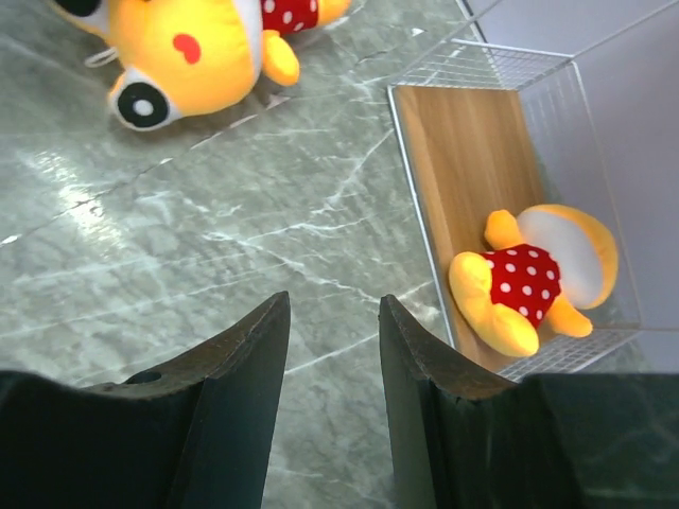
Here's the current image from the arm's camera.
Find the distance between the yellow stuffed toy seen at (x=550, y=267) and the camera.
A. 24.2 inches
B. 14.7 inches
B
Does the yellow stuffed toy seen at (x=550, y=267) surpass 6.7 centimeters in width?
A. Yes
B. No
A
